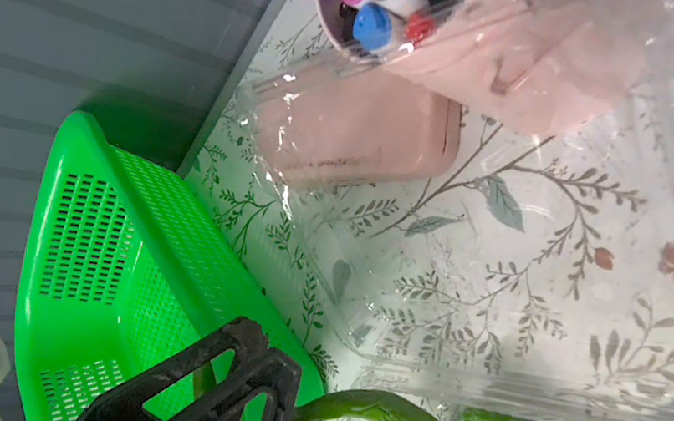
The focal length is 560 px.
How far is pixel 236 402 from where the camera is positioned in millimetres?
211

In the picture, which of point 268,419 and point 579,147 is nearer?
point 268,419

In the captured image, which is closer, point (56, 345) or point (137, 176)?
point (137, 176)

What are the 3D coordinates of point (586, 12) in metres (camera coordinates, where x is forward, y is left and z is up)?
(0.203, -0.090, 0.066)

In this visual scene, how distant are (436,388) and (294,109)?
0.19 m

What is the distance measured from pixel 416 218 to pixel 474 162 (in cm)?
4.8

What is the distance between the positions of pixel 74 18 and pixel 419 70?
1.213 ft

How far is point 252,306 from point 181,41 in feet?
0.81

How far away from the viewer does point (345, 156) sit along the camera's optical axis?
0.34 meters

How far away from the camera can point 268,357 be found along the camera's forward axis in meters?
0.22

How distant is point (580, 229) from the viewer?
254 millimetres

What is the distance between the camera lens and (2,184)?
56.9 cm

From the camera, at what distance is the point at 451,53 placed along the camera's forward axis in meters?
0.19

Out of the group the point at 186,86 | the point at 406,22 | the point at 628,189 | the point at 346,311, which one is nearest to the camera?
the point at 406,22

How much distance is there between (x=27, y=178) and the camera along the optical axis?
573mm

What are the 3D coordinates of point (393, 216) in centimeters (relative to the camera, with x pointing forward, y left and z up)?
(34.8, -3.6, -0.5)

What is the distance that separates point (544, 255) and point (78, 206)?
453 mm

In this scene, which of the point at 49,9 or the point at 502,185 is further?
the point at 49,9

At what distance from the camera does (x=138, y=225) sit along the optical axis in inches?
15.23

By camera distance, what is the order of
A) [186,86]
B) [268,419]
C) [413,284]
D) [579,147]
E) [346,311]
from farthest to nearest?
[186,86], [346,311], [413,284], [579,147], [268,419]

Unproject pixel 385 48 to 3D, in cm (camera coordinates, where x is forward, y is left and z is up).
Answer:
(19.4, -1.7, 5.0)

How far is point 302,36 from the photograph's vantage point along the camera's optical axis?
44.6cm

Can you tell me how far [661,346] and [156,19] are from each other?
446 mm
